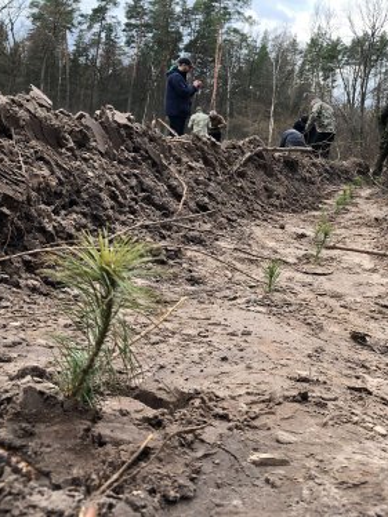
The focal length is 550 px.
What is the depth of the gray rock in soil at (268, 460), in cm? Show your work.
Edges: (247, 459), (289, 461)
Real span ≈ 13.6 cm
Span in pixels = √((289 - 247)² + (461 - 459)²) = 42 px
Depth = focal length · real span / span in pixels = 550 · 13.6 / 42 = 178.1 cm
